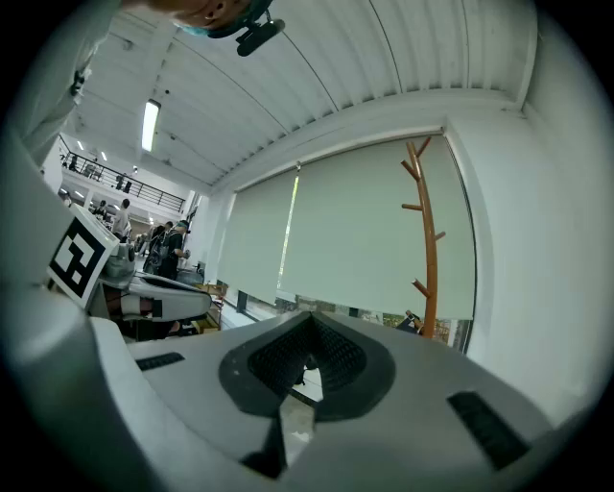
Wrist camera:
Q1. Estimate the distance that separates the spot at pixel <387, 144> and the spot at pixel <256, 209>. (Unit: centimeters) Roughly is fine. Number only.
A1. 202

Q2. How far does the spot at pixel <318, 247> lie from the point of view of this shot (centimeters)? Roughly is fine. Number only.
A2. 140

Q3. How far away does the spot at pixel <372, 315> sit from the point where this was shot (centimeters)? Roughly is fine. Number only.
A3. 106

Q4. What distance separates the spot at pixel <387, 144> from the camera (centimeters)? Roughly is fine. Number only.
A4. 126

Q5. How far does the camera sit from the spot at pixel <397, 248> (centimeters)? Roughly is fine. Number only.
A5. 101

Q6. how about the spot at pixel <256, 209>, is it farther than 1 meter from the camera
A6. Yes.

